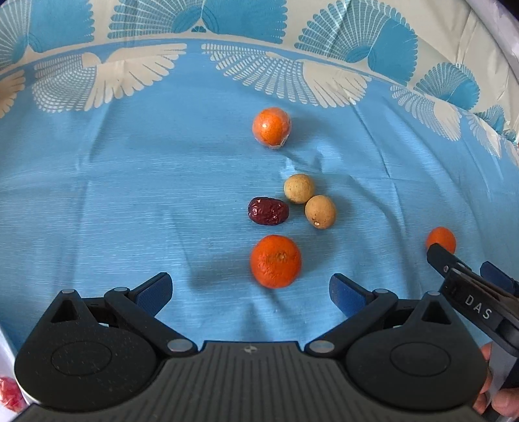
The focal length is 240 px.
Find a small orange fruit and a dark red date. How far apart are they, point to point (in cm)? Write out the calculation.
Small orange fruit: at (276, 257), depth ≈ 15.9 cm
Dark red date: at (267, 211), depth ≈ 18.5 cm
Difference across the image ≈ 3.1 cm
Depth difference = 18.5 - 15.9 = 2.6 cm
Straight-line distance = √(difference across the image² + depth difference²) = √(3.1² + 2.6²) = 4.0 cm
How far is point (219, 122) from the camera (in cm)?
23.4
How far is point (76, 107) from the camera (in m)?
0.218
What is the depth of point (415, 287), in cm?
18.8
